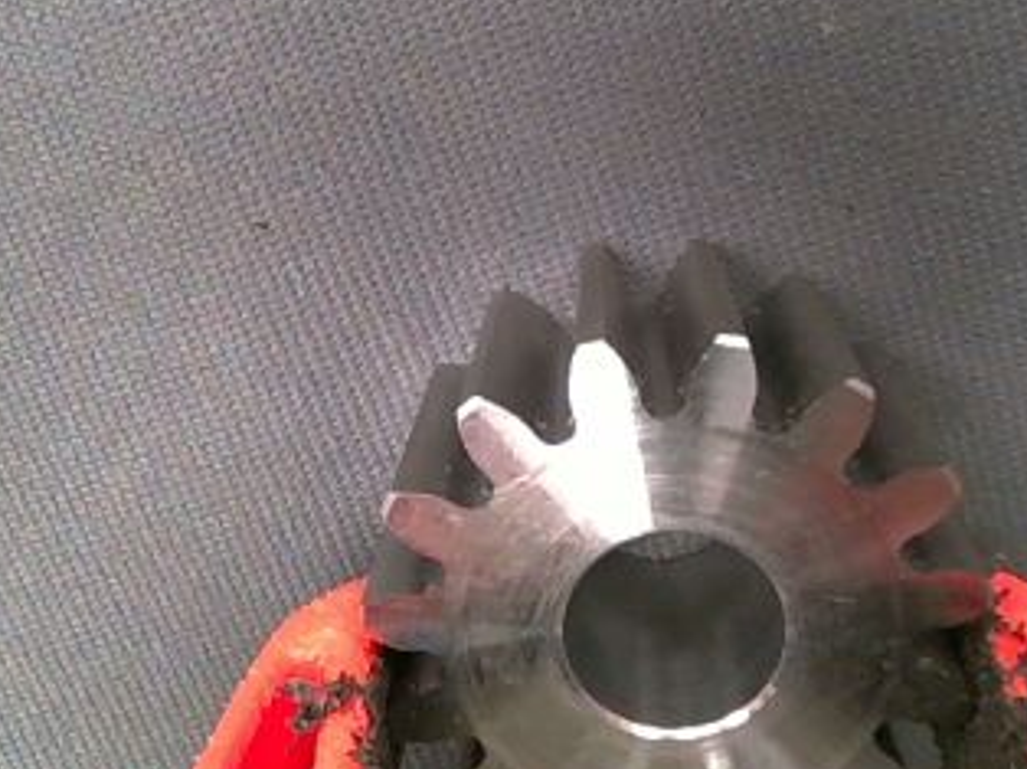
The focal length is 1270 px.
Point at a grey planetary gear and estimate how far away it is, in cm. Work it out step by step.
Location: (652, 584)
Opposite edges: (405, 460), (902, 670)
Span in the image = sqrt((902 - 405)^2 + (670 - 460)^2) = 540 px
True span ≈ 3.6 cm
Depth = focal length * true span / span in the image = 1270 * 3.6 / 540 = 8.5 cm
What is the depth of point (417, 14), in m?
0.094
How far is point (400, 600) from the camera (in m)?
0.082
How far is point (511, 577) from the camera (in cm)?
8.1
